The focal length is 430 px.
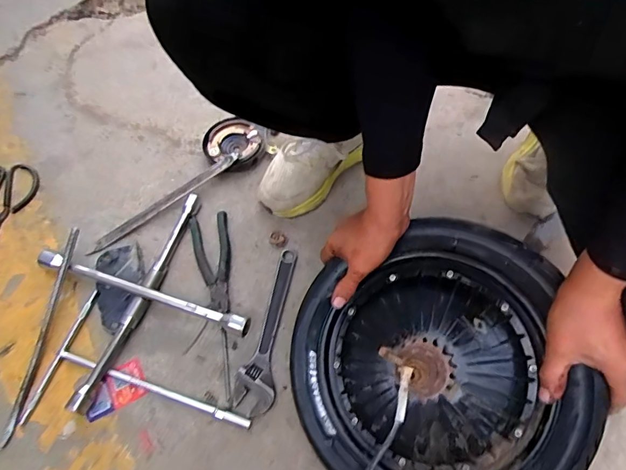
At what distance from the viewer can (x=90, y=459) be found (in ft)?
1.81

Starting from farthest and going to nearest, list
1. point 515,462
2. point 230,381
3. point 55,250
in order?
point 55,250 → point 230,381 → point 515,462

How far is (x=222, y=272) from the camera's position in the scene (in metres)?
0.66

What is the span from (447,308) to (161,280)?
41.8 centimetres

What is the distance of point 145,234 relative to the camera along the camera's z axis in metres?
0.70

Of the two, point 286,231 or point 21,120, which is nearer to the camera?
point 286,231

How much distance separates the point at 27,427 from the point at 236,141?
1.712 feet

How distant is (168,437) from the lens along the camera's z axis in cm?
56.8

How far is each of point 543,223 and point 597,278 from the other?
1.094ft

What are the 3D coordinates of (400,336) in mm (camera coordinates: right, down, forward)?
(100, 116, 494)

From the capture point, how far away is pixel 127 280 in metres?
0.65

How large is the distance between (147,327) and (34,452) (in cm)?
20.0

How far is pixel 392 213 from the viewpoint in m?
0.48

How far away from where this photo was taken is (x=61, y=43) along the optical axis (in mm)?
906

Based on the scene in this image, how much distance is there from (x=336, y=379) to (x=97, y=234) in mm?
439

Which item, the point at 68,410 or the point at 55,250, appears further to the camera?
the point at 55,250

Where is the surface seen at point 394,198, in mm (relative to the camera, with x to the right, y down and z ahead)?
(89, -40, 470)

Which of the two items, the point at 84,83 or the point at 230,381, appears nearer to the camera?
the point at 230,381

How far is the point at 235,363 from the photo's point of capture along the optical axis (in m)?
0.61

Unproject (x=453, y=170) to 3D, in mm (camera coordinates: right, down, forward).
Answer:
(246, -114, 753)

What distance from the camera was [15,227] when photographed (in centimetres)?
68.8

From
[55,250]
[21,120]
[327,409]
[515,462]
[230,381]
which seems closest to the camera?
[515,462]

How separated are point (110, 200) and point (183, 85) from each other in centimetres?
28.4
